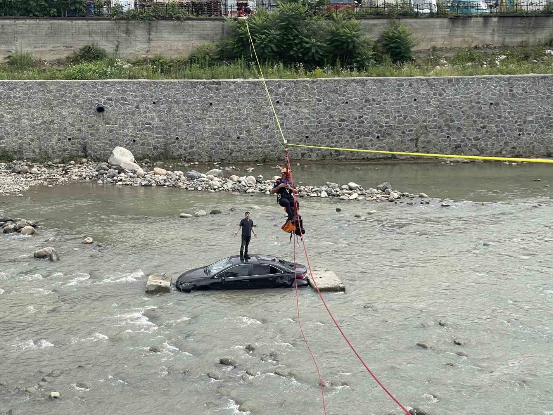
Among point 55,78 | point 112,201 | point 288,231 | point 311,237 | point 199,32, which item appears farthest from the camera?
point 199,32

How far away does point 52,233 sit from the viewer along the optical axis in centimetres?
2196

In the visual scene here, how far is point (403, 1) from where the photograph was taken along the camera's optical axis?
38911 millimetres

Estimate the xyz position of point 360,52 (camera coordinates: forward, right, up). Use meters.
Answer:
(34.78, 4.22, 7.76)

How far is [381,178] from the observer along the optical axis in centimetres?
2900

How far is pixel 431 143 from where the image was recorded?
32110 mm

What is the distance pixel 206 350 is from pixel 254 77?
64.6ft

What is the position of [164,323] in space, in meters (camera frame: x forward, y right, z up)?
(15.53, -2.50, -2.59)

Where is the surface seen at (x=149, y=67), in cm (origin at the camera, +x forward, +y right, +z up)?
(3371, -618, 680)

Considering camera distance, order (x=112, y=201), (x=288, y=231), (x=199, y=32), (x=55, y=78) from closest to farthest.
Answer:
(x=288, y=231) → (x=112, y=201) → (x=55, y=78) → (x=199, y=32)

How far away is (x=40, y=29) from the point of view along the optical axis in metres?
36.7

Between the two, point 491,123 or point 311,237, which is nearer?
point 311,237

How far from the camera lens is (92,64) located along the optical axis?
3343 centimetres

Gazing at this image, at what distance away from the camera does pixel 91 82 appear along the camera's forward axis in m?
30.7

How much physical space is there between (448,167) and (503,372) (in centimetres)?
1852

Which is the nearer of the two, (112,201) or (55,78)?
(112,201)

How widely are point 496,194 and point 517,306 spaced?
426 inches

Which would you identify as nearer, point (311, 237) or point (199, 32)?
point (311, 237)

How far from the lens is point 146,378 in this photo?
13311mm

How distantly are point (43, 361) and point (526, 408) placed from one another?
30.3 feet

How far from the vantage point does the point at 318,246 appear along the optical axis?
20.8 m

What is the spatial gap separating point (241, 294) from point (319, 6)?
24299 millimetres

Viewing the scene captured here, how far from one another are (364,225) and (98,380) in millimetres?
11695
